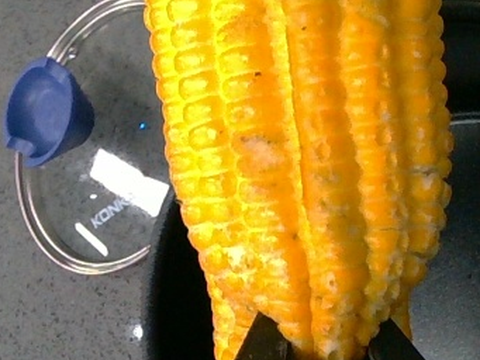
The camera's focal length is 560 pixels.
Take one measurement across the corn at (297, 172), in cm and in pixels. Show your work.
Real span ≈ 4.5 cm
Opposite edges: (174, 182), (447, 160)
Span in the image = √((447 - 174)² + (182 - 160)²) = 274 px
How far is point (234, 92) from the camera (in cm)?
8.6
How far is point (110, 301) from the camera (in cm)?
32.1
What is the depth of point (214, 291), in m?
0.097
